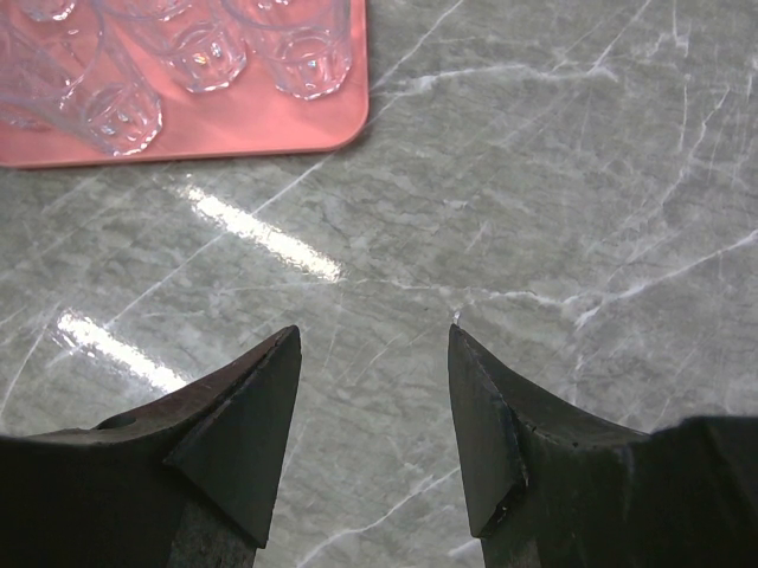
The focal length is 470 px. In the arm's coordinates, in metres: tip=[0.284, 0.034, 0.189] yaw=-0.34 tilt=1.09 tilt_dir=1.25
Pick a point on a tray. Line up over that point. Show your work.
Tray: at (249, 118)
Where the gripper would land: (392, 361)
Gap right in the image ≈ -0.111 m
Gap up in the image ≈ 0.186 m
Image right, in the arm's axes = (cos(yaw), sin(yaw)) = (cos(-0.34), sin(-0.34)) = (0.943, -0.333)
Image up, in the arm's axes = (-sin(yaw), cos(yaw)) = (0.333, 0.943)
Move = gap right · image right + gap up · image up = -0.111 · (0.943, -0.333) + 0.186 · (0.333, 0.943) = (-0.043, 0.212) m
New position = tip + move = (0.284, 0.034) + (-0.043, 0.212) = (0.241, 0.246) m
Length of the move = √((-0.043)² + 0.212²) = 0.216 m
Lined up to begin with (within 0.02 m)? 0.216 ≥ 0.02, so no
